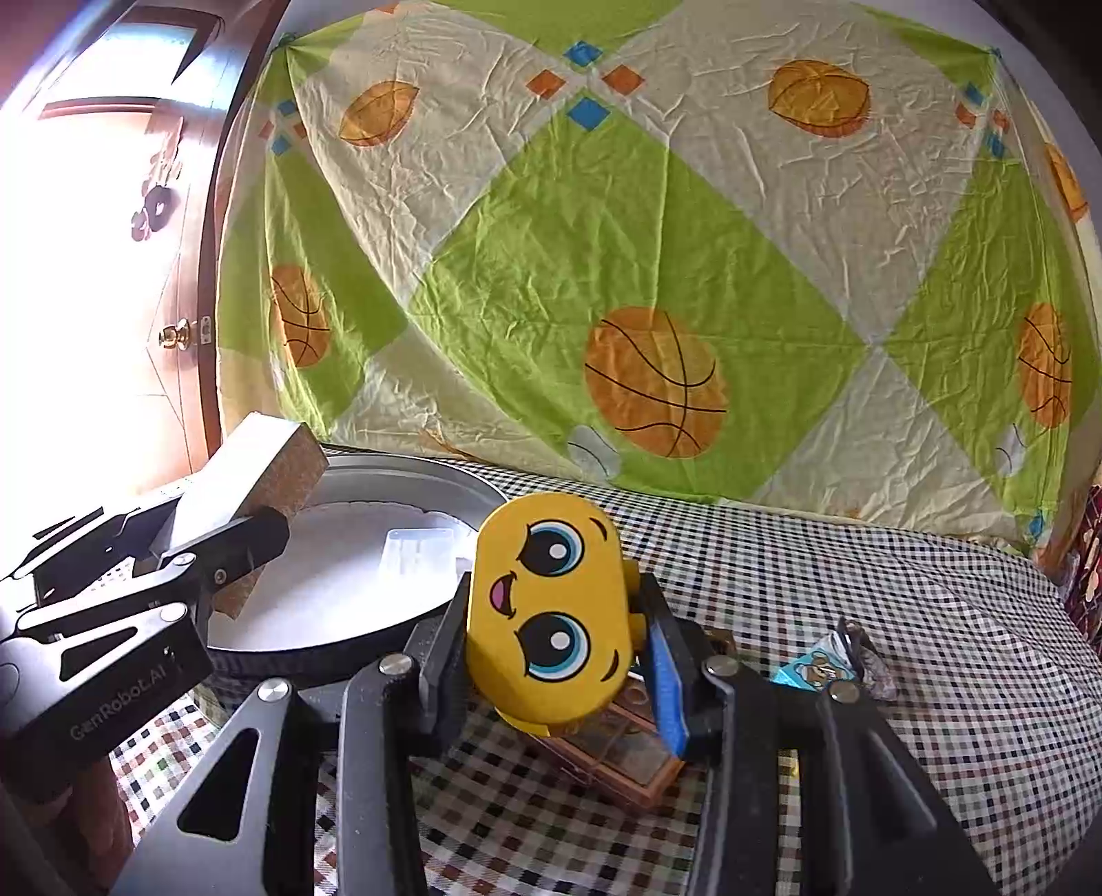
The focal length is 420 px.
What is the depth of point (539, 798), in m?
0.144
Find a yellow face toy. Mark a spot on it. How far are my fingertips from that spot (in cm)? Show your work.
Where the fingertips would meet: pixel (559, 591), depth ≈ 12.9 cm
Yellow face toy: pixel (549, 630), depth ≈ 9.1 cm
Forward = object depth − fingertip depth = 9.1 − 12.9 = -3.8 cm
Right of the fingertips ≈ -0.3 cm
Down from the fingertips ≈ -0.2 cm
Straight-line distance = √(forward² + right² + down²) = √((-3.8)² + (-0.3)² + (-0.2)²) = 3.8 cm
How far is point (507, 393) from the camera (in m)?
0.488
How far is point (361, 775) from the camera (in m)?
0.046
